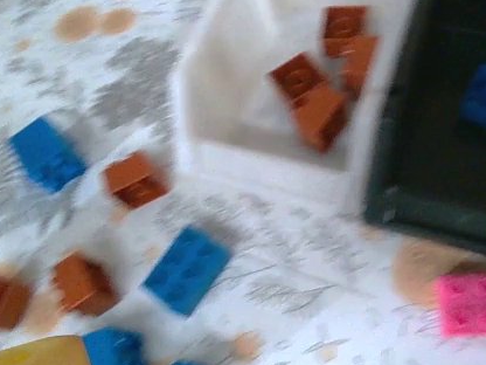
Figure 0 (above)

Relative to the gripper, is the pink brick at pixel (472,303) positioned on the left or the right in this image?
Right.
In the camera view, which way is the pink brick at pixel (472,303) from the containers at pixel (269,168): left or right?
Right.
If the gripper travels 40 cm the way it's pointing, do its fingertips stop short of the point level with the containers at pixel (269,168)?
No.
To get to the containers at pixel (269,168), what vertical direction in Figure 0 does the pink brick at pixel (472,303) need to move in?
Up.
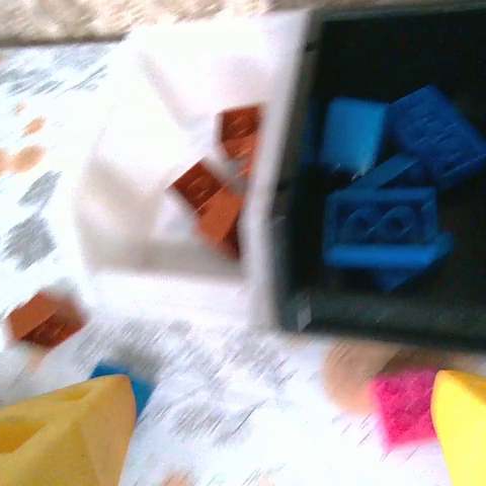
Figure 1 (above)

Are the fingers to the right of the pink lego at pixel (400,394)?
No.
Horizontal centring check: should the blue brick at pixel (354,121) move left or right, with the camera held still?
Left.
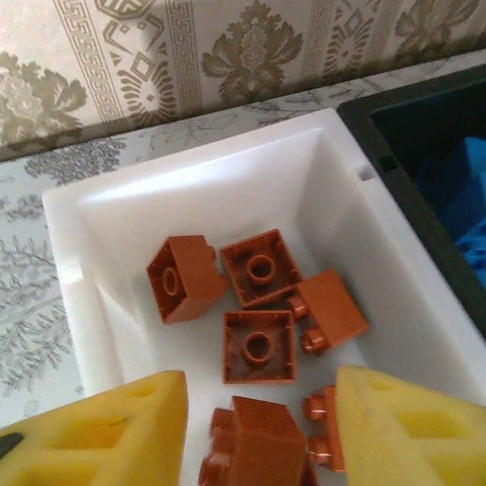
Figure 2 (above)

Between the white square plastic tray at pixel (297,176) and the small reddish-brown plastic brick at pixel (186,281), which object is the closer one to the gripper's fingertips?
The small reddish-brown plastic brick.
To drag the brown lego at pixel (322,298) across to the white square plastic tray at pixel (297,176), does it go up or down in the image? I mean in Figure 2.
Up.
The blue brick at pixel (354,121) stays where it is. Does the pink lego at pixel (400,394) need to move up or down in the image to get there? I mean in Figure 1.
Up.
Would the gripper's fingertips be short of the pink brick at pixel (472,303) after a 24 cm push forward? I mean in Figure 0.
No.
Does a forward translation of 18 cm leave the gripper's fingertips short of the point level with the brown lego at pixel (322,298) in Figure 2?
No.
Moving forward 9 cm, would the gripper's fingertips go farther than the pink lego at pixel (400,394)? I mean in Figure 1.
Yes.
